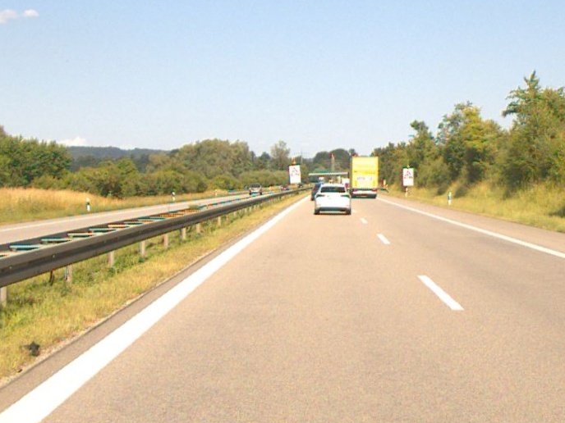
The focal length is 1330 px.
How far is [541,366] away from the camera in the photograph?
11058mm

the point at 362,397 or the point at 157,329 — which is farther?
the point at 157,329

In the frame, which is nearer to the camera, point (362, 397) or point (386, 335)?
point (362, 397)

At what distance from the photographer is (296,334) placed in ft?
43.7

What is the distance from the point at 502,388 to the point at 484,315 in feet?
17.9

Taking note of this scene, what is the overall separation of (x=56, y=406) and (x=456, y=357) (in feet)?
13.3

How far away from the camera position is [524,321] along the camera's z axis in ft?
47.7

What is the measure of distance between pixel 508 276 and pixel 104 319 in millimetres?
8952

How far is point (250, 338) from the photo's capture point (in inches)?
506

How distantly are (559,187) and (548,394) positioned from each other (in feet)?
198

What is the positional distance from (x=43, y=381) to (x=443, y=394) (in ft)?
9.81

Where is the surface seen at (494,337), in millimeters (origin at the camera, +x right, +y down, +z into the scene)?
(2119, 1196, 13162)

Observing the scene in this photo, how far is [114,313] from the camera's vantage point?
15.2 meters

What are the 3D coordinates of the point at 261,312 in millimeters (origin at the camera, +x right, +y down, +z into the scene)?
(-240, 1123, 15444)

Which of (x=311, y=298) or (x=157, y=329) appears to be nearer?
(x=157, y=329)

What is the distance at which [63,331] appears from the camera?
1320 centimetres

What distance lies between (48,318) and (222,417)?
5969 mm

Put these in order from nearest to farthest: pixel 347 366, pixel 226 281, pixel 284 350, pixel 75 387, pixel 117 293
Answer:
pixel 75 387, pixel 347 366, pixel 284 350, pixel 117 293, pixel 226 281

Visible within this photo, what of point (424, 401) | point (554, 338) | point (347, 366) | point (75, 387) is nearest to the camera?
point (424, 401)

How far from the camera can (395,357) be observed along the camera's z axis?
11608 mm

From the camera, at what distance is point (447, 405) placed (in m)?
9.13

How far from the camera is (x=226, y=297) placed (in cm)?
1733

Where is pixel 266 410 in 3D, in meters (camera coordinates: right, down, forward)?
(-0.11, 1.27, 8.92)
